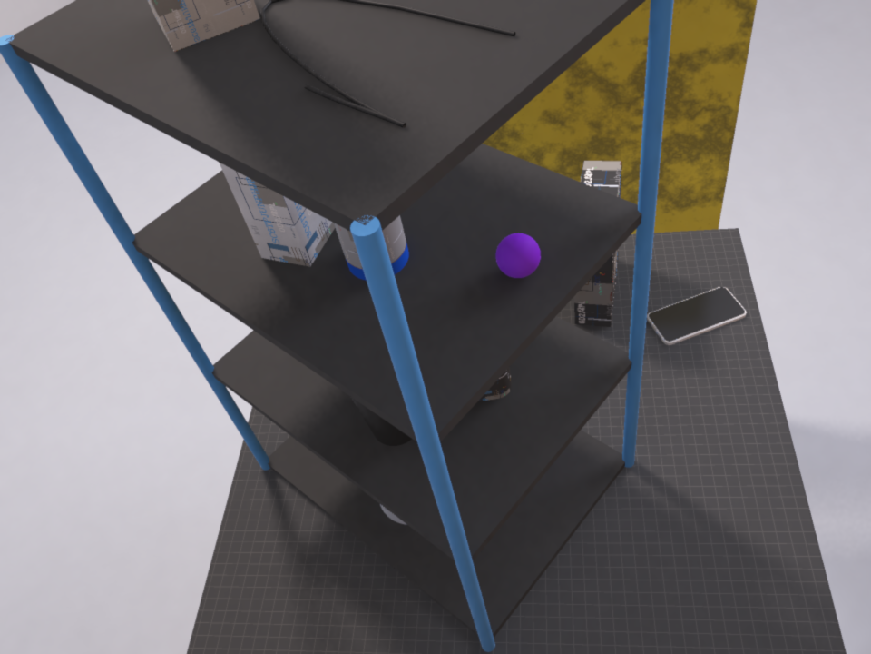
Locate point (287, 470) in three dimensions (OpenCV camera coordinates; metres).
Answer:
(-0.220, 0.212, 1.159)

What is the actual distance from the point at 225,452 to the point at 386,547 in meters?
1.26

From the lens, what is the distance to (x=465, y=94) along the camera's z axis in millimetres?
502

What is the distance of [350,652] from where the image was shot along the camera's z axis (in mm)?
985

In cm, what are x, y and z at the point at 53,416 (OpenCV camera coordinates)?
(-116.9, 27.3, 238.7)

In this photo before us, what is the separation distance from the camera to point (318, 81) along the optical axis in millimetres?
539

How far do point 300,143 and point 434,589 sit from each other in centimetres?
69.2

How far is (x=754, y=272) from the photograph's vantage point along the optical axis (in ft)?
7.67

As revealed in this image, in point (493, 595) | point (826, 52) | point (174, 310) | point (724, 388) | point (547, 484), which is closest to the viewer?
point (174, 310)

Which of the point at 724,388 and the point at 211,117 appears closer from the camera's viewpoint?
the point at 211,117

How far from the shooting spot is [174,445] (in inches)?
88.47

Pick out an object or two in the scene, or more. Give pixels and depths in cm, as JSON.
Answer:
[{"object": "ball", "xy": [518, 255], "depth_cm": 67.8}]

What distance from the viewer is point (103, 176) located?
3.17m

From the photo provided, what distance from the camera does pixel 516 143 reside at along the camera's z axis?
4.756 feet

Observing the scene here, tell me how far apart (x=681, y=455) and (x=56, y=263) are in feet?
8.22

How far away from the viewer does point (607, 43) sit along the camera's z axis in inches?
50.54

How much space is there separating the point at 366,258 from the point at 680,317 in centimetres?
90.2

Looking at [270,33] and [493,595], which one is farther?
[493,595]
